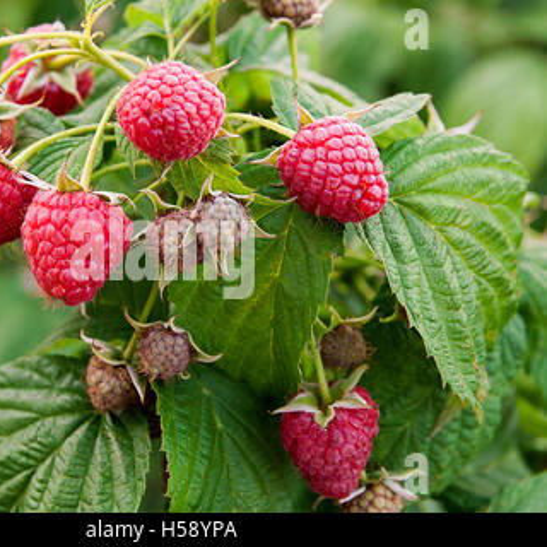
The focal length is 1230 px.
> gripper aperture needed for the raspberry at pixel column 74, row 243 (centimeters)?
2.0 centimeters, roughly.
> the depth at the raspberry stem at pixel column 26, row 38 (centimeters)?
It's about 24.5 centimeters away.
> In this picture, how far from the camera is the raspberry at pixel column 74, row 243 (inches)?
Maybe 9.1 inches.
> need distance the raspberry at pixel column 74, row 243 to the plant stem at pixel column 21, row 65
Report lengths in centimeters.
Looks like 4.1 centimeters.
